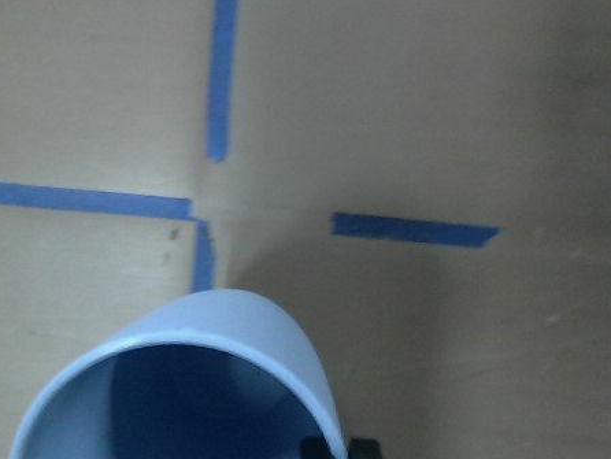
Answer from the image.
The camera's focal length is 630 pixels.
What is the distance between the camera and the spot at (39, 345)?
I'd estimate 29.7 cm.
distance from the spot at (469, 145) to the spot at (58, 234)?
It comes to 18.9 cm.
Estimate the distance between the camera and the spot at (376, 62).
27.4 cm or so.
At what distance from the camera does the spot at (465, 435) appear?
The depth is 29.3 cm.
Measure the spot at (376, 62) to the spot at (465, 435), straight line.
I'd say 17.4 cm.
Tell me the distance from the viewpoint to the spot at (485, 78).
Depth: 27.3 cm.
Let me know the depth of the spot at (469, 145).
Depth: 27.7 cm.
